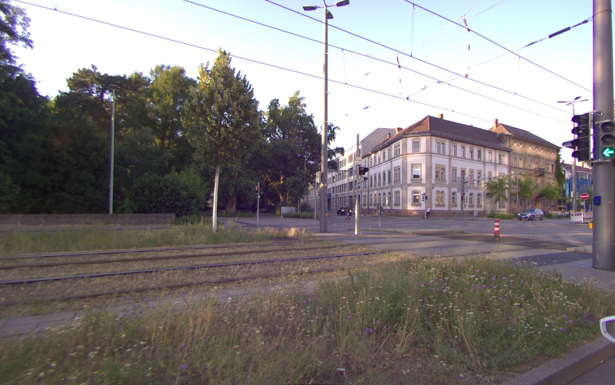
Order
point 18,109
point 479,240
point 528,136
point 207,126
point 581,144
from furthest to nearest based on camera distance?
1. point 528,136
2. point 18,109
3. point 207,126
4. point 479,240
5. point 581,144

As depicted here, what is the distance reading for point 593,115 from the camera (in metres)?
7.40

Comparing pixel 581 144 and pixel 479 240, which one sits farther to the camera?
pixel 479 240

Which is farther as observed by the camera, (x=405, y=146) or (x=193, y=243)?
(x=405, y=146)

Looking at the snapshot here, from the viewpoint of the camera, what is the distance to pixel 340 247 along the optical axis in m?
9.81

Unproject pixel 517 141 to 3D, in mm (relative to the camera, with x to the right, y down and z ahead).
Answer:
(41652, -10148, 63220)

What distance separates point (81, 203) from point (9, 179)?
376 cm

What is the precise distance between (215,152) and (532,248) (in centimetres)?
1217

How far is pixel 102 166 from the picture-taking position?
22159mm

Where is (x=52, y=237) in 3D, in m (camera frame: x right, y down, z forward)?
(-8.34, 1.33, 10.22)

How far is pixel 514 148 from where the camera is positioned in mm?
62006

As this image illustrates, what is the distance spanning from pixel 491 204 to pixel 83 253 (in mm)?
62603

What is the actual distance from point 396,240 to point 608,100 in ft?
23.1

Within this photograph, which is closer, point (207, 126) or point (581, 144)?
point (581, 144)

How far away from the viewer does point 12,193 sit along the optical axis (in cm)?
1900

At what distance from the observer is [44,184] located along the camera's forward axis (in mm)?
20524

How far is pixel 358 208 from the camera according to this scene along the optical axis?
257 feet

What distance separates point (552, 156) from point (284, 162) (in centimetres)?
6099

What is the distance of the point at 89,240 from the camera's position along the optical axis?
9.34 meters

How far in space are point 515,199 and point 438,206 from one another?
956 inches

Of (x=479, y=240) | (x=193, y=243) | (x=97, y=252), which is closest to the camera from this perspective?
(x=97, y=252)

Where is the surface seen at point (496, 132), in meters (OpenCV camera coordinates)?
(37.65, -12.06, 63.64)

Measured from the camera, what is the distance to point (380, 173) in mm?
59396
